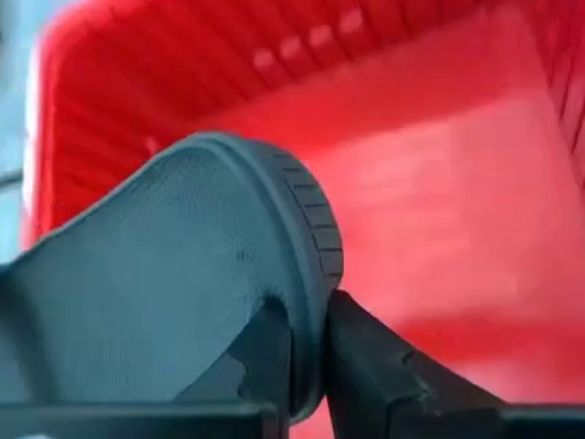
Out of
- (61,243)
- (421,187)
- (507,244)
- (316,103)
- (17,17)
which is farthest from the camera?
(17,17)

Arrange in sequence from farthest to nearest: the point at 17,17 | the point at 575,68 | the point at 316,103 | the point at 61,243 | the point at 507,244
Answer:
the point at 17,17, the point at 316,103, the point at 507,244, the point at 575,68, the point at 61,243

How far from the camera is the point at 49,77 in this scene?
415 millimetres

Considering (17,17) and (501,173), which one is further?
(17,17)

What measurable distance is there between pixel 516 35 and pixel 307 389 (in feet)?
1.445

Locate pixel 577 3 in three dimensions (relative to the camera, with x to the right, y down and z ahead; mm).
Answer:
(163, -124, 272)

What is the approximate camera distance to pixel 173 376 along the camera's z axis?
136 mm

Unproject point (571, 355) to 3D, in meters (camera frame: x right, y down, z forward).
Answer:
(0.212, 0.104, 0.351)

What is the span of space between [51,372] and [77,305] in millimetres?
30

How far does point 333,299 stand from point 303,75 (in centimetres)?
44.8

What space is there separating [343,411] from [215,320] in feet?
0.165

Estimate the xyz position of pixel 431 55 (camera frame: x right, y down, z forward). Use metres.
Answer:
(0.137, -0.162, 0.462)

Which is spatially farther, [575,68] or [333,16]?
[333,16]

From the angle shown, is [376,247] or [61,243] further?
[376,247]

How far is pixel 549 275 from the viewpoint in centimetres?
37.1

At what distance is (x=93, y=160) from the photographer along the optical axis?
44.0cm

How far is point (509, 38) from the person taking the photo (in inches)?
16.94

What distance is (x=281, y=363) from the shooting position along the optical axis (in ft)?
0.231

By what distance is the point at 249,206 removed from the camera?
0.114m

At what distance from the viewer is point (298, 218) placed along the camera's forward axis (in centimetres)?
10.1

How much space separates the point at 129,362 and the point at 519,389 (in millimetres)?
330

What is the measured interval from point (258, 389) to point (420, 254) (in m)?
0.380

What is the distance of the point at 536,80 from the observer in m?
0.411
